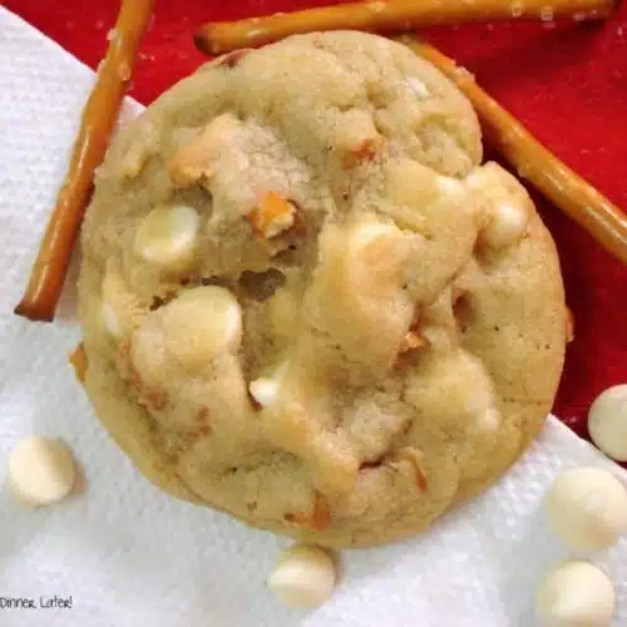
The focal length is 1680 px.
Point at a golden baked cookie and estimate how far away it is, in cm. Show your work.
Pixel: (316, 295)
Opposite edges: (207, 65), (425, 524)
Span in the image = sqrt((425 - 207)^2 + (524 - 65)^2) = 508 px
Physical span ≈ 7.3 cm
Depth = focal length * physical span / span in the image = 1680 * 7.3 / 508 = 24.1 cm
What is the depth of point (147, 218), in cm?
24.5
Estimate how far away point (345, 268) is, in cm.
23.1
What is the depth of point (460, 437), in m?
0.243
